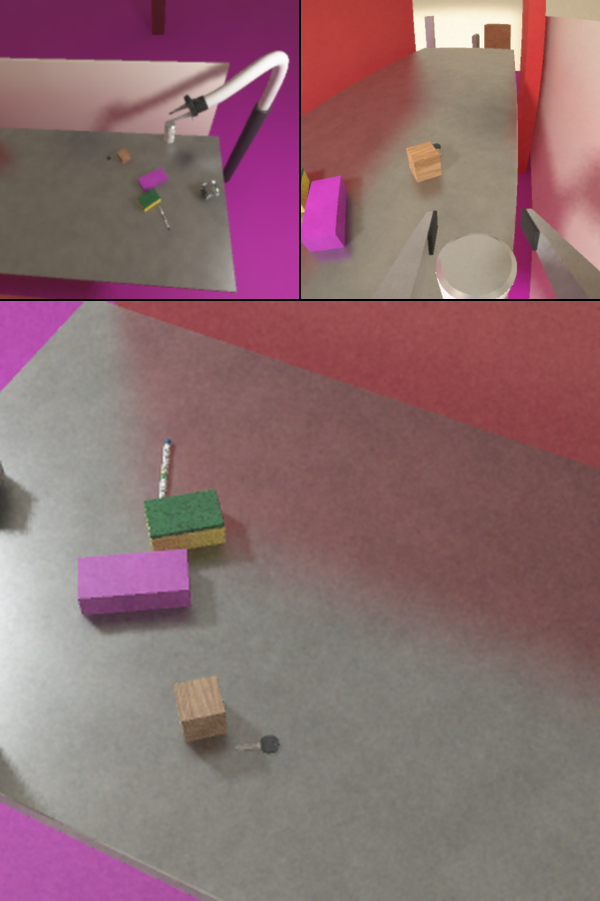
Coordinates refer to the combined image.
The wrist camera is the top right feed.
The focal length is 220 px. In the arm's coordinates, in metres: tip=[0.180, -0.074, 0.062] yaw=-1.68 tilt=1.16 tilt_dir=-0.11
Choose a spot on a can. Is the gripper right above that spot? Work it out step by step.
Can: pixel (474, 279)
Where the gripper would land if lowered straight down: (476, 260)
Gap right in the picture ~ -0.002 m
Gap up in the picture ~ -0.013 m
Picture right, in the arm's axes = (cos(yaw), sin(yaw)) = (cos(-1.68), sin(-1.68)) = (-0.109, -0.994)
Picture up, in the arm's axes = (-sin(yaw), cos(yaw)) = (0.994, -0.109)
Move = gap right * picture right + gap up * picture up = -0.002 * (-0.109, -0.994) + (-0.013) * (0.994, -0.109) = (-0.013, 0.003) m
Target = tip + move = (0.180, -0.074) + (-0.013, 0.003) = (0.167, -0.071) m
Length of the move = sqrt((-0.013)**2 + 0.003**2) = 0.013 m
Lined up (within 0.02 m)? 0.013 < 0.02, so yes
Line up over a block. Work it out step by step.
Block: pixel (325, 215)
Where the gripper would land if lowered straight down: (476, 260)
Gap right in the picture ~ -0.209 m
Gap up in the picture ~ 0.105 m
Picture right, in the arm's axes = (cos(yaw), sin(yaw)) = (cos(-1.68), sin(-1.68)) = (-0.109, -0.994)
Picture up, in the arm's axes = (-sin(yaw), cos(yaw)) = (0.994, -0.109)
Move = gap right * picture right + gap up * picture up = -0.209 * (-0.109, -0.994) + 0.105 * (0.994, -0.109) = (0.127, 0.196) m
Target = tip + move = (0.180, -0.074) + (0.127, 0.196) = (0.307, 0.122) m
Length of the move = sqrt(0.127**2 + 0.196**2) = 0.234 m
Lined up before the move (within 0.02 m)? 0.234 >= 0.02, so no
